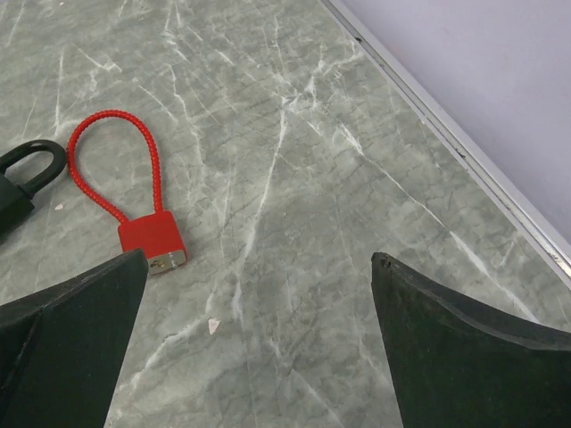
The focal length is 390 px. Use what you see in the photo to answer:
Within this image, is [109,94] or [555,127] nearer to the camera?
[555,127]

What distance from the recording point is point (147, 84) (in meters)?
0.314

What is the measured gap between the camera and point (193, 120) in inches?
11.54

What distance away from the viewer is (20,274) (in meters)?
0.227

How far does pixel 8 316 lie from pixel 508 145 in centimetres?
31.6

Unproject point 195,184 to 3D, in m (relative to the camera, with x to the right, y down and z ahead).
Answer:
(-0.062, -0.021, 0.263)

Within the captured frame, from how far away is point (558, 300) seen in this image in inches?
8.92

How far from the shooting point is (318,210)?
0.254m

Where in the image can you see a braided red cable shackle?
[153, 237]

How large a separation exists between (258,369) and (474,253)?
0.147m

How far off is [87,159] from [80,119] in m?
0.042

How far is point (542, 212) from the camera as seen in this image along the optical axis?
0.276 m

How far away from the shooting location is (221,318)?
0.217 m

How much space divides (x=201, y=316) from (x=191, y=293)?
15 mm

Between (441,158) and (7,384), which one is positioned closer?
(7,384)

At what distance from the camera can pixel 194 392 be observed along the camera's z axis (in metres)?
0.197

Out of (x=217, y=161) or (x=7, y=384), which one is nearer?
(x=7, y=384)

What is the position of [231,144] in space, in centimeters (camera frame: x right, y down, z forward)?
(-4.0, -5.1, 28.2)
